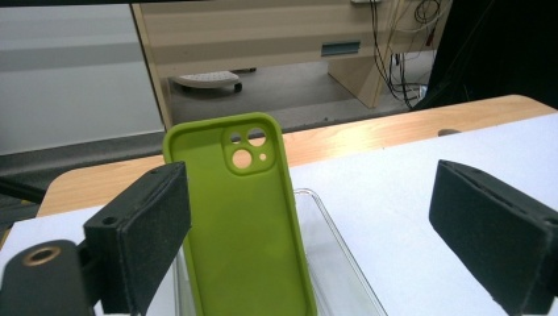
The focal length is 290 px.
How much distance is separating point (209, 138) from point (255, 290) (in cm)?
10.5

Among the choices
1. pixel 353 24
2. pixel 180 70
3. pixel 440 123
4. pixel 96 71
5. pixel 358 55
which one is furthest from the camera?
pixel 358 55

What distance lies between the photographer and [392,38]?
1.480m

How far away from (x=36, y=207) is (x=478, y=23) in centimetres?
192.1

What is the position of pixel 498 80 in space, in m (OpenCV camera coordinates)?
(1.017, -0.358, 1.319)

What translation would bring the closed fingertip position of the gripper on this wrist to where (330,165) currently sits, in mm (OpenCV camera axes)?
(52, 2, 230)

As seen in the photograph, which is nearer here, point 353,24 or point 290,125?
point 353,24

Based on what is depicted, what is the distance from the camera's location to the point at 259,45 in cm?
130.9

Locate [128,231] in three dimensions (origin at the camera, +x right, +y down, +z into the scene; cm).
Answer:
(-3.2, 1.6, 6.0)

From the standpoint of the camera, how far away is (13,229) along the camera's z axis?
0.258m

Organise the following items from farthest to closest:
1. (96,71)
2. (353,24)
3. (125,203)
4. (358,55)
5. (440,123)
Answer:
1. (358,55)
2. (353,24)
3. (96,71)
4. (440,123)
5. (125,203)

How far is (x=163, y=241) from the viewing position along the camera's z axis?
7.7 centimetres

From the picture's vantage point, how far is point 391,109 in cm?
170.9

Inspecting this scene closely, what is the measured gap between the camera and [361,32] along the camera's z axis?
55.75 inches

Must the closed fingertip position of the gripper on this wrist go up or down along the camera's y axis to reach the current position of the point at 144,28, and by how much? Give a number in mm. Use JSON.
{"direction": "up", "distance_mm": 515}

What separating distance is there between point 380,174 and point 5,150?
156.1 cm

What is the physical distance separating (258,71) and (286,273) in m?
2.039

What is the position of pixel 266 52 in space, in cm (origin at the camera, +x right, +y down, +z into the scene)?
(-6.3, -49.7, 134.0)

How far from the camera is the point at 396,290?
8.89 inches

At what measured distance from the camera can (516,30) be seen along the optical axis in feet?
3.953

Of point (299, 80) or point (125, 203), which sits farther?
point (299, 80)

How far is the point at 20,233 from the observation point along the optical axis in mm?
255

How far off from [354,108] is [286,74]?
2.038ft

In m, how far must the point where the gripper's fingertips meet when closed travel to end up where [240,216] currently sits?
0.091

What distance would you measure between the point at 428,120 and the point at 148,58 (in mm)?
1114

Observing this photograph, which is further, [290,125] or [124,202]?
[290,125]

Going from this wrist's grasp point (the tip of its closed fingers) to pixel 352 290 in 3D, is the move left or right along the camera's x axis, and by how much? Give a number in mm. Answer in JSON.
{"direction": "right", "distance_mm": 48}
